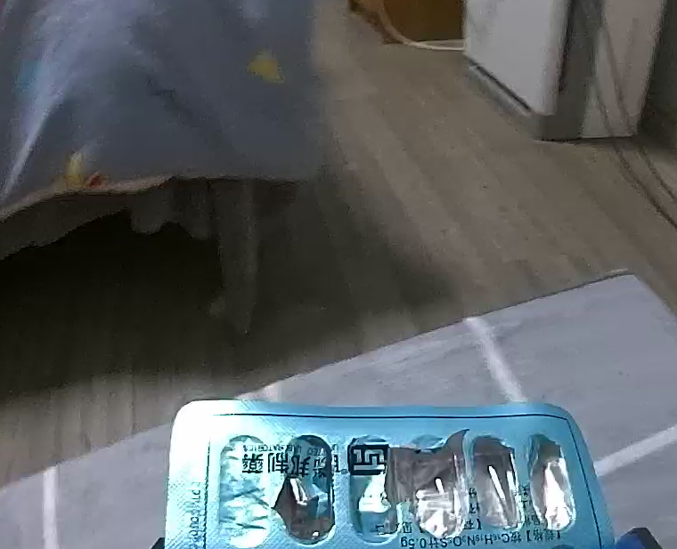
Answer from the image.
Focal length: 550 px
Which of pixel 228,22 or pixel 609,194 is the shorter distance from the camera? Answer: Pixel 228,22
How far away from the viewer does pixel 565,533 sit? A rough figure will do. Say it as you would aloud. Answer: Ninety-nine millimetres
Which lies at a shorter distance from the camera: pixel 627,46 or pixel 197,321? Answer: Pixel 197,321
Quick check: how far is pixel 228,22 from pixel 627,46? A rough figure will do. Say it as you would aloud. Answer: Seven hundred twenty-eight millimetres
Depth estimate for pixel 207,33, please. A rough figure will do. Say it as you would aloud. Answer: Four hundred sixty-five millimetres
